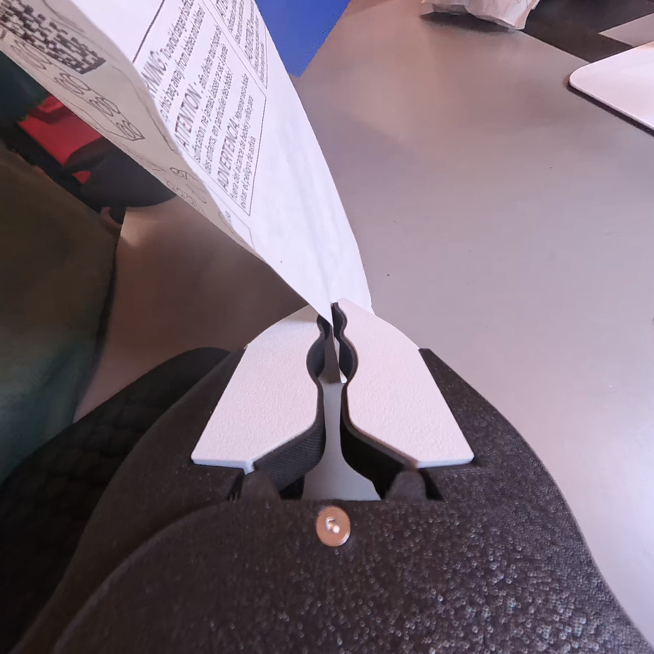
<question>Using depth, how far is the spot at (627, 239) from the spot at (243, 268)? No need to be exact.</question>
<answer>~29 cm</answer>
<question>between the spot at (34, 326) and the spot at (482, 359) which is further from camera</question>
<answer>the spot at (34, 326)</answer>
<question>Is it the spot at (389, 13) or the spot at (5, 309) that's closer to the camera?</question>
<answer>the spot at (5, 309)</answer>
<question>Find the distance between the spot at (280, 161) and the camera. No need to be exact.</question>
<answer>~10 cm</answer>
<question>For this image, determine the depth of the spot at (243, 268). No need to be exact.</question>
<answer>~27 cm</answer>
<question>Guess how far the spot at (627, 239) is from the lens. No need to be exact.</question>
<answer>~19 cm</answer>
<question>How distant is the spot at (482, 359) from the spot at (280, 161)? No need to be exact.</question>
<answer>~16 cm</answer>
